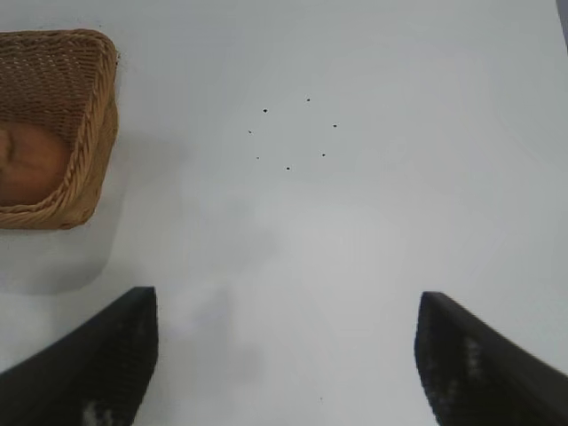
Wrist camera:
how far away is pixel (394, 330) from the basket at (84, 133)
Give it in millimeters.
296

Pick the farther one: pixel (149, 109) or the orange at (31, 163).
pixel (149, 109)

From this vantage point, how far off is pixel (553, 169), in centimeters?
42.0

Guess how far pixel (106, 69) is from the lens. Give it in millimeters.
398

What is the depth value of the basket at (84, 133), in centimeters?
37.3

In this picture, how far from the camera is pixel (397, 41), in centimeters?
50.0

